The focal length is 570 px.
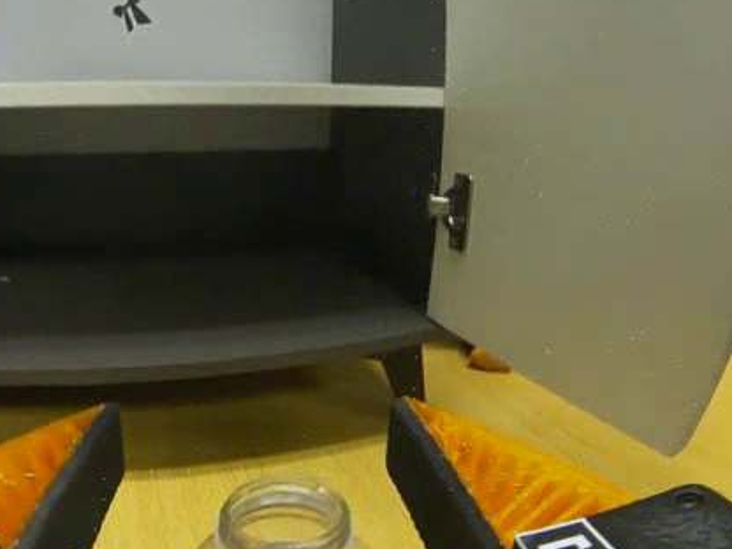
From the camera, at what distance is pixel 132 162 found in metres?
0.52

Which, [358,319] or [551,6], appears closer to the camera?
[551,6]

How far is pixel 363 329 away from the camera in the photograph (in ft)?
1.39

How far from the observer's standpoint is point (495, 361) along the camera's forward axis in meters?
0.59

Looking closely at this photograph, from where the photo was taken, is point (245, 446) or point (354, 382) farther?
point (354, 382)

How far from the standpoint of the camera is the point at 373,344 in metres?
0.42

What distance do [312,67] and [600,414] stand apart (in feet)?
1.58

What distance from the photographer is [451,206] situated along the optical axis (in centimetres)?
38.7

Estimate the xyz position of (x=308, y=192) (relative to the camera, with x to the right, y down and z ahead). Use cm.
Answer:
(-6.3, -10.2, 61.3)

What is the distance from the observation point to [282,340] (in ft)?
1.30

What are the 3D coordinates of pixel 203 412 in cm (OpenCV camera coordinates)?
(-14.3, 15.0, 49.5)

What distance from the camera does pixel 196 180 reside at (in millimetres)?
553

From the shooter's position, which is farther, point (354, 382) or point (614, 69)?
point (354, 382)

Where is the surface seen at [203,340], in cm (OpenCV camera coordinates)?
(-11.1, 5.5, 38.2)

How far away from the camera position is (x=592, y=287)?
0.976 ft

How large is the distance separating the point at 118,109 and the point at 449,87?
0.33 m

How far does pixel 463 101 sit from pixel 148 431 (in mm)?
398

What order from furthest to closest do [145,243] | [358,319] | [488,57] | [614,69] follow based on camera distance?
[145,243] > [358,319] > [488,57] > [614,69]

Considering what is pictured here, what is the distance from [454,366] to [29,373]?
42.7 centimetres

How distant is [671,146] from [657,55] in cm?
5.0

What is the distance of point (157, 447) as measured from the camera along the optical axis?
1.427 ft

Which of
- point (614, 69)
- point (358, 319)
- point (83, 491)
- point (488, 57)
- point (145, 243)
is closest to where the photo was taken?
point (83, 491)

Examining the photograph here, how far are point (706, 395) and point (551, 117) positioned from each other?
193 millimetres
